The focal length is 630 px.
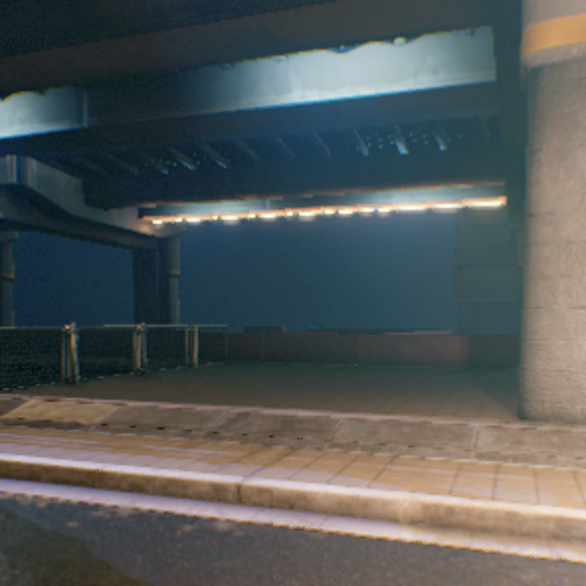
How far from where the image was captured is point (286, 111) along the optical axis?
66.4 ft

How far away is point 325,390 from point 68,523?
6.99 metres

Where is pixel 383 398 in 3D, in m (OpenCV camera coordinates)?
(1.48, 1.80, 10.30)

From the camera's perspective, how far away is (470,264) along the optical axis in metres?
49.0

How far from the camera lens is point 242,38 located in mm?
15247

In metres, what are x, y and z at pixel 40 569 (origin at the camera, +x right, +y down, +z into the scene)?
(-1.66, 1.83, 3.95)

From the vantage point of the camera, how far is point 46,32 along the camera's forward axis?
15968mm

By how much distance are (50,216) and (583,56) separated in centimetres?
3138

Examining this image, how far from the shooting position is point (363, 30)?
14839 millimetres

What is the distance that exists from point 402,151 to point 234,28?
52.4 ft

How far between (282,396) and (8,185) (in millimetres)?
24542

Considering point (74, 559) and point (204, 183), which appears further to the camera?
point (204, 183)

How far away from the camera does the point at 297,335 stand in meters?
18.9

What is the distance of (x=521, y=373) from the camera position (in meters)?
8.24

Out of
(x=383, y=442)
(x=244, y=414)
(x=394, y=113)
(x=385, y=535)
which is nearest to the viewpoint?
(x=385, y=535)

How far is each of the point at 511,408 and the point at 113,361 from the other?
14.5 meters

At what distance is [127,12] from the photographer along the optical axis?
1523 centimetres

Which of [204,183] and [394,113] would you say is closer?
[394,113]

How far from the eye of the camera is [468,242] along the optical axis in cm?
4913

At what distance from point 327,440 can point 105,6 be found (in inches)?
492

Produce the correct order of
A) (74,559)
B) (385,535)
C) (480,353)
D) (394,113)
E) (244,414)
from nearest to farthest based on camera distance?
(74,559) → (385,535) → (244,414) → (480,353) → (394,113)

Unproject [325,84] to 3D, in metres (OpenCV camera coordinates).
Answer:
(0.94, -5.87, 19.33)
